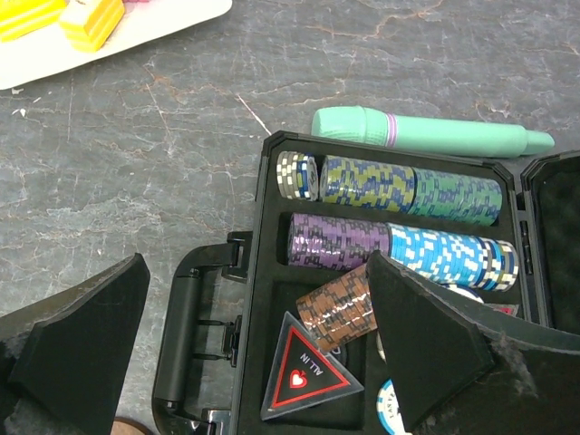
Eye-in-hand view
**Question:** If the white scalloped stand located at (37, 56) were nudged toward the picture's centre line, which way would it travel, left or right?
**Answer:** Right

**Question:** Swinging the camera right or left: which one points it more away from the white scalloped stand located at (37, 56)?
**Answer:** Right

